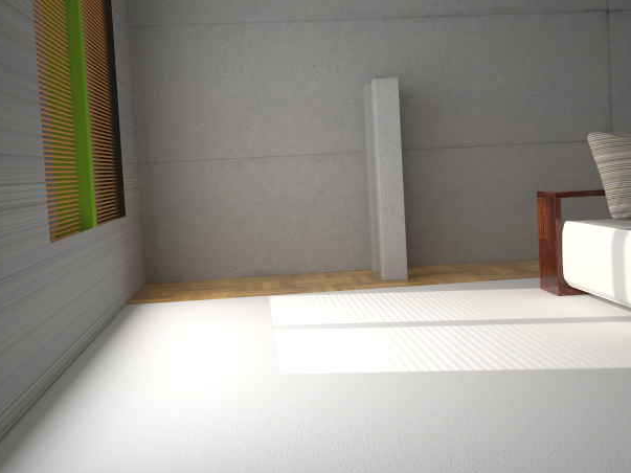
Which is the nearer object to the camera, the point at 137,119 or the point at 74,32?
the point at 74,32

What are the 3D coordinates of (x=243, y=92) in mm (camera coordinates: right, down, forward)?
(-654, -1310, 8436)

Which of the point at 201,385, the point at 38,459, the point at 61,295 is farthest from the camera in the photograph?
the point at 61,295

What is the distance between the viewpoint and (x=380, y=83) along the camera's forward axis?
7.57 metres

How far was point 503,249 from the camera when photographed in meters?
8.71

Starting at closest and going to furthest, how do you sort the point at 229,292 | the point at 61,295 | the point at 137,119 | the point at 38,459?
the point at 38,459 < the point at 61,295 < the point at 229,292 < the point at 137,119

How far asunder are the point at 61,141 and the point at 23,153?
4.07 ft

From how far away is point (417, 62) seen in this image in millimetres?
8524

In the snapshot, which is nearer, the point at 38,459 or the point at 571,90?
the point at 38,459

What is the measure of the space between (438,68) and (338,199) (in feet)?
5.04

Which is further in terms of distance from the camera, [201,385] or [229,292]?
[229,292]

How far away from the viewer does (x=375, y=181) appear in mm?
8218

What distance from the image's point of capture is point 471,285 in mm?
7122

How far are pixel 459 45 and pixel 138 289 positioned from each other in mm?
3662

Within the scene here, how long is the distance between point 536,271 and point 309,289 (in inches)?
76.5

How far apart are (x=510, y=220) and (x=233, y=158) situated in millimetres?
2656

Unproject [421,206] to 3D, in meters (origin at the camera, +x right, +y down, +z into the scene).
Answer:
(0.99, -0.28, 8.63)

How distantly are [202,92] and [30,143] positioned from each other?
4212 millimetres

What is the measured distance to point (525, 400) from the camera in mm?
3665

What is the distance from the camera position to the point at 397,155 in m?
7.62

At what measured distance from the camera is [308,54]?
845 centimetres

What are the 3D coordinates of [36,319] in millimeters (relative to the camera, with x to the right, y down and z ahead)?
(-1250, 372, 4209)

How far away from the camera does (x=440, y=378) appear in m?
4.13
